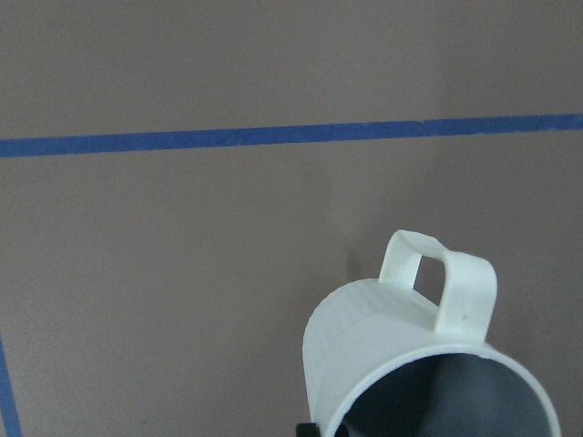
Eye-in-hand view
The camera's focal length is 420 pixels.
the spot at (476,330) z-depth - 16.1 centimeters.
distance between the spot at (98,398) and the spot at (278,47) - 24.6 centimeters.
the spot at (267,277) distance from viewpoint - 26.6 centimeters.
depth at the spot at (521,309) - 28.4 centimeters.
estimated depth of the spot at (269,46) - 23.8 centimeters.
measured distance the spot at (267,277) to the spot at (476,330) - 13.6 centimeters.
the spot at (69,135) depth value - 24.0 centimeters.
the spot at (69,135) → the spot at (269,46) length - 12.3 centimeters.
